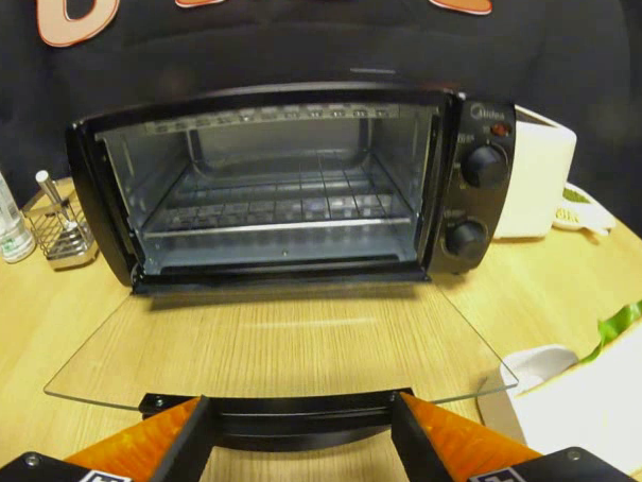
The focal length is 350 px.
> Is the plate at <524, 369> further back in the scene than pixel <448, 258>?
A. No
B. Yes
A.
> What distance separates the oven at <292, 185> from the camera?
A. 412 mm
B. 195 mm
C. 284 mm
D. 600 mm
A.
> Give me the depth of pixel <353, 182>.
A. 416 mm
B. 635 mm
A.
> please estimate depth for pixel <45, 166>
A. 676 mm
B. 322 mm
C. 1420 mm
A.
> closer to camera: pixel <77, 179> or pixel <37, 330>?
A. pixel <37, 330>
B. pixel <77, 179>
B.
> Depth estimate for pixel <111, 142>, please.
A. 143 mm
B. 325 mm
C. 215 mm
C.
